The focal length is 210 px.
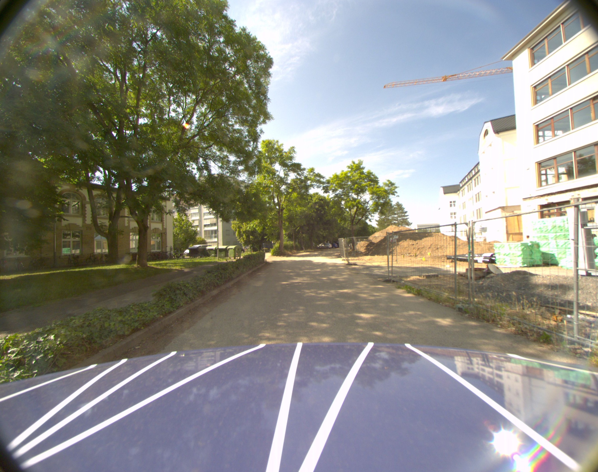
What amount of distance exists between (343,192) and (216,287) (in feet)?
73.4

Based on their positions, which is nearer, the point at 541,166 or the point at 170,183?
the point at 170,183

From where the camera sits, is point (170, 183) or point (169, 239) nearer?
point (170, 183)

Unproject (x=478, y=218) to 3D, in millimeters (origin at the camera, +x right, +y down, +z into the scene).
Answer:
(44539, -5005, 52353)

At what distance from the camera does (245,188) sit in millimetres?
11853

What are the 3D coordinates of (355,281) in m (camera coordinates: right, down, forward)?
(2.51, 1.94, 9.44)

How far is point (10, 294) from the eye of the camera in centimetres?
706

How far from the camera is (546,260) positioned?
1171 cm

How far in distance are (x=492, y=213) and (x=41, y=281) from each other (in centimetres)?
5069

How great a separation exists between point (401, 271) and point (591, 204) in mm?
18724

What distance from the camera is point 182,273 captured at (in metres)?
11.4

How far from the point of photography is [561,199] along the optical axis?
1855cm

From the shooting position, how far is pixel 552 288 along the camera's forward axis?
5.41m

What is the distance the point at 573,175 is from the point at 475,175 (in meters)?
40.6

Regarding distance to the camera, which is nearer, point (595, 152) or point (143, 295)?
point (143, 295)

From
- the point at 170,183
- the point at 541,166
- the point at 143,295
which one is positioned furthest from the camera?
the point at 541,166

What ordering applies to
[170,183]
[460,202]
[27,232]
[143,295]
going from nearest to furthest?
[170,183] → [143,295] → [27,232] → [460,202]

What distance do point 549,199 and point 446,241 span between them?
33.2 ft

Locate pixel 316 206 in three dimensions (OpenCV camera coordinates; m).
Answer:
(2.81, -5.43, 36.23)

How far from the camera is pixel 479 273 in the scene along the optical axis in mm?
8129

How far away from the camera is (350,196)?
80.5 feet

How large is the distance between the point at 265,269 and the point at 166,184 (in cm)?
882

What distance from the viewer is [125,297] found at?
256 inches
